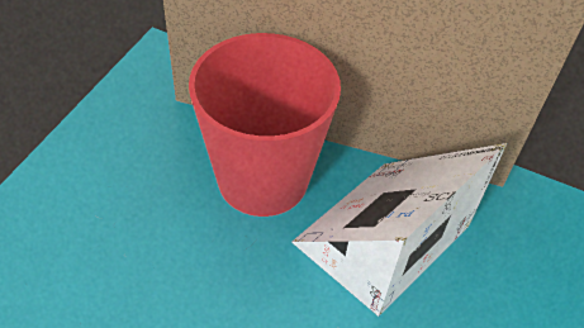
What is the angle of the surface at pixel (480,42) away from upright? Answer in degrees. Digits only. 0
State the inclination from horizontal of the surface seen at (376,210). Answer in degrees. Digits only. 49
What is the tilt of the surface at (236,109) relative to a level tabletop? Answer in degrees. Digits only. 81
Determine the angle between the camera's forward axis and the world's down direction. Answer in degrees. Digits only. 39
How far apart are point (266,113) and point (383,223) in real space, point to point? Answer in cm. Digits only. 12
